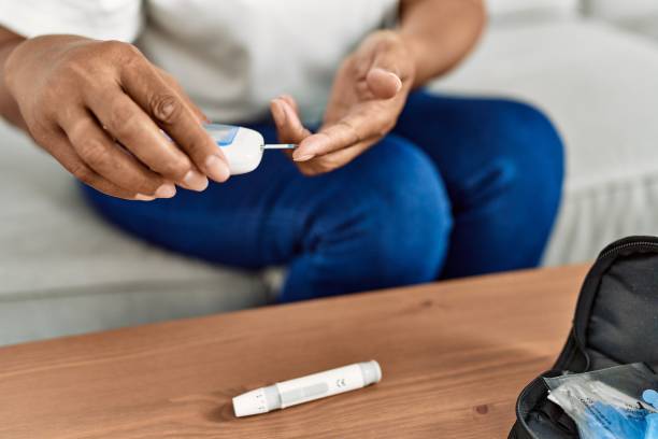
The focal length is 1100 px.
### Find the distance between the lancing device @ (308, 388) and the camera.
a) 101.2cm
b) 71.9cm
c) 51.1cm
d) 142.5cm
b

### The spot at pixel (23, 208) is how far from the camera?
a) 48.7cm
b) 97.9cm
b

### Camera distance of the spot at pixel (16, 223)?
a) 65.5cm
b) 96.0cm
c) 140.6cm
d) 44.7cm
b

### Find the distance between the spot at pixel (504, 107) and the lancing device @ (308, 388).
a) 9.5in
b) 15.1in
b

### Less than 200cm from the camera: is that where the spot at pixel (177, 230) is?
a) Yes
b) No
a

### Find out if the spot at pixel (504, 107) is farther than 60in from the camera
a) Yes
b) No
b

